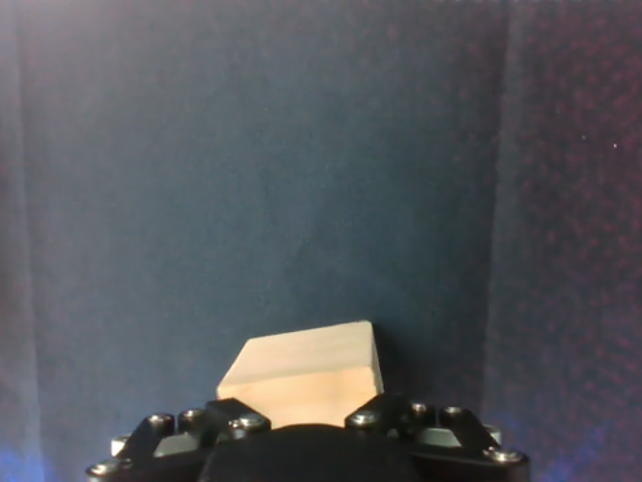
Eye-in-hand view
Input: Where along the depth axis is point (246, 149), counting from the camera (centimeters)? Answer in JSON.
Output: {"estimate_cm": 27.5}
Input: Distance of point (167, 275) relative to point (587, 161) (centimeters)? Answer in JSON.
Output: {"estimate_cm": 19.8}
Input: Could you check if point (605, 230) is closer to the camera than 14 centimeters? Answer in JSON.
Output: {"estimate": false}
